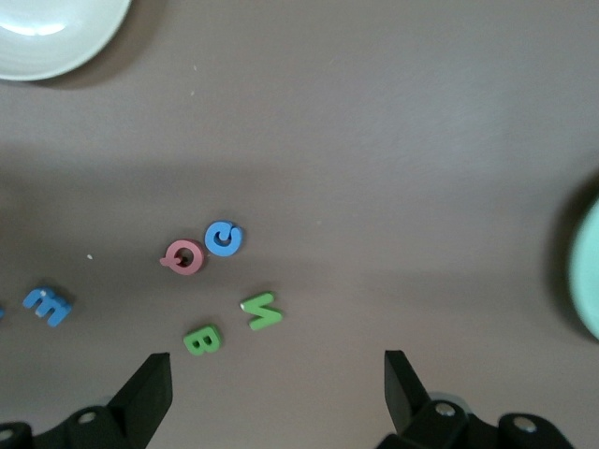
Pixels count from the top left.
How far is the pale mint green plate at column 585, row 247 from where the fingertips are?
About 30.5 centimetres straight-line.
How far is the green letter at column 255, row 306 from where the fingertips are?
About 17.7 centimetres straight-line.
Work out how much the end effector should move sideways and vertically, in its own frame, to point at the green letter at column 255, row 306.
Shift 3.1 centimetres left and 3.5 centimetres down.
